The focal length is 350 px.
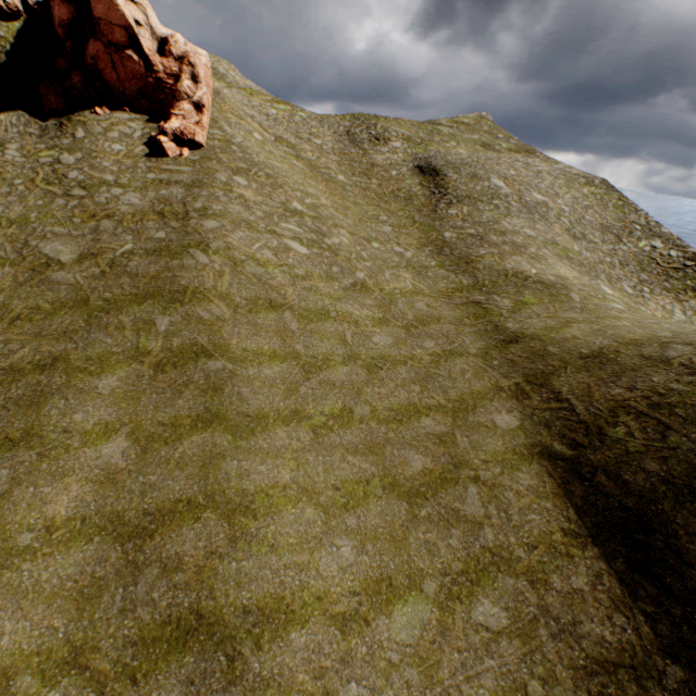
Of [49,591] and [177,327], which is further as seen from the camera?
[177,327]

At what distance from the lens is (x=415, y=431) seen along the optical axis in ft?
47.7

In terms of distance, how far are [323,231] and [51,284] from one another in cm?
1511

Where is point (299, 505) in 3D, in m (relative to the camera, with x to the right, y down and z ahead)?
(-1.61, 5.24, 11.59)

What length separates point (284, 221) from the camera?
22438mm

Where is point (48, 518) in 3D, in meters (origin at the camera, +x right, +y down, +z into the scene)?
(-8.93, 5.07, 10.37)

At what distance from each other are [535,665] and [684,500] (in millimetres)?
6799

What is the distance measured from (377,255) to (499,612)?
66.8ft

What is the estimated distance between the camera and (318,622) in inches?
383

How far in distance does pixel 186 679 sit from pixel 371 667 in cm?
473

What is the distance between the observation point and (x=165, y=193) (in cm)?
2056

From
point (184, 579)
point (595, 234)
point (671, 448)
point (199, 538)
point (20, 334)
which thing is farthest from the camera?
point (595, 234)

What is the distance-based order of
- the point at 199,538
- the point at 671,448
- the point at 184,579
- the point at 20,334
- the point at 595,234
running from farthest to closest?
the point at 595,234 > the point at 20,334 > the point at 671,448 > the point at 199,538 > the point at 184,579

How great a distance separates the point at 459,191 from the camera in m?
33.1

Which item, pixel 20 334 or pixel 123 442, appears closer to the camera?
pixel 123 442

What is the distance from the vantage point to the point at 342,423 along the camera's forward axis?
14.3 m

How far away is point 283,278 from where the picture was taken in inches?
747

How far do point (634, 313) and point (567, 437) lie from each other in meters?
12.9

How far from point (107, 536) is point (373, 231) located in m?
24.0

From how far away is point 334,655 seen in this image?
9.39 metres

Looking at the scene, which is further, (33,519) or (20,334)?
(20,334)

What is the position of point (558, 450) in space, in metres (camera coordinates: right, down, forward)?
(8.10, 3.95, 13.39)

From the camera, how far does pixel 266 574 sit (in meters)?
10.1
